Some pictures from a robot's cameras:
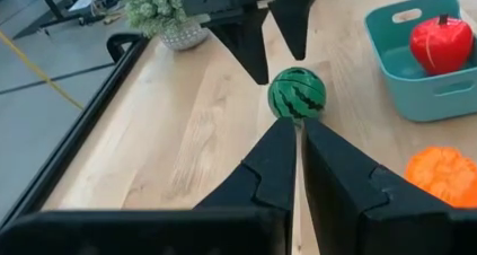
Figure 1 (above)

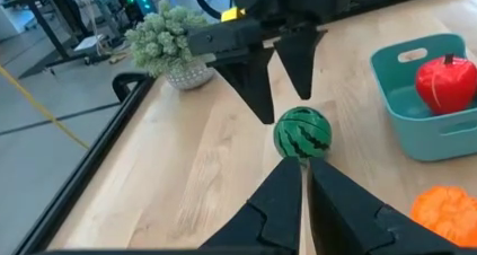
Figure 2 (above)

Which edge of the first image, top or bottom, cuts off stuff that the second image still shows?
top
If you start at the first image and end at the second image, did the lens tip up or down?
up
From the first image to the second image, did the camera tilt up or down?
up
